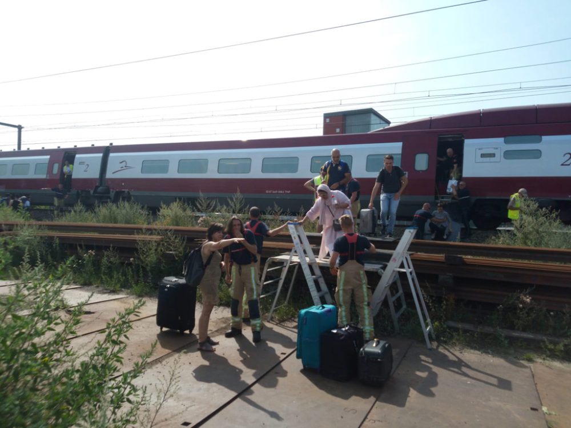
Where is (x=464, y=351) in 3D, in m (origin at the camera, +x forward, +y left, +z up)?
(5.30, -2.18, -1.68)

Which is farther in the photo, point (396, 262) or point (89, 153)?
point (89, 153)

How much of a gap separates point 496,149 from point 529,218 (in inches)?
173

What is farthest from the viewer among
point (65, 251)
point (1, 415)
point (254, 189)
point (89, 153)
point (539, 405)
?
point (89, 153)

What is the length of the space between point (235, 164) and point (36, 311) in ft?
46.5

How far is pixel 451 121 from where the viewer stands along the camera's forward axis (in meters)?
13.5

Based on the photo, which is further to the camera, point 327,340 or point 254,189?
point 254,189

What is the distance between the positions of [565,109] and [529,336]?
30.7 ft

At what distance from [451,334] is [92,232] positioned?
32.6 feet

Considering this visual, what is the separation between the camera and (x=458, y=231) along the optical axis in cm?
1107

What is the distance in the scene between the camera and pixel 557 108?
39.9ft

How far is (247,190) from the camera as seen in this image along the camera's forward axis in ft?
53.2

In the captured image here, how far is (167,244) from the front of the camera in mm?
8609

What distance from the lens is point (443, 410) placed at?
12.7 feet

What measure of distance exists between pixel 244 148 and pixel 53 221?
7.33 meters

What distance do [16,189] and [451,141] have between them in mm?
21890

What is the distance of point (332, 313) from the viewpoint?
5.03 meters

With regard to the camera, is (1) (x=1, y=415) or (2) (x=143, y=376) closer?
(1) (x=1, y=415)

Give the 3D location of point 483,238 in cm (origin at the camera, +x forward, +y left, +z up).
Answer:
(1155, -528, -66)

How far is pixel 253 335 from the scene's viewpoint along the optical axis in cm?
559

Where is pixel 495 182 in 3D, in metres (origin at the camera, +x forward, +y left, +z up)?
(12.59, -6.11, 0.92)

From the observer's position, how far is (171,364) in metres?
4.86

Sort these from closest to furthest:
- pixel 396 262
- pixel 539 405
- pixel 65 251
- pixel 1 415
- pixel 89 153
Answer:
pixel 1 415 < pixel 539 405 < pixel 396 262 < pixel 65 251 < pixel 89 153
